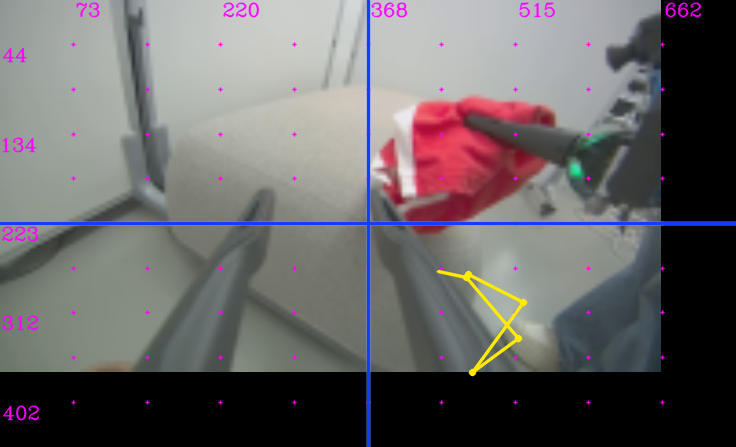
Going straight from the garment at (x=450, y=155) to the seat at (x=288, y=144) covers 28.2 cm.
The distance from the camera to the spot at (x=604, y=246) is 104.7 cm.
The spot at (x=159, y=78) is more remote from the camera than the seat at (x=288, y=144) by 18.3 cm.
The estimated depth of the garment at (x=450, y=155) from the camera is 20.1 cm.
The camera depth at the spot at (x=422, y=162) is 20.5 cm.
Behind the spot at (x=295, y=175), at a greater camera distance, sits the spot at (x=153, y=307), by 12.3 cm.
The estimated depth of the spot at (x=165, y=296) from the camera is 52.2 cm.
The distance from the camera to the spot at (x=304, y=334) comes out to 51.2 cm.
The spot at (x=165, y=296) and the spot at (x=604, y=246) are 165.0 cm apart.
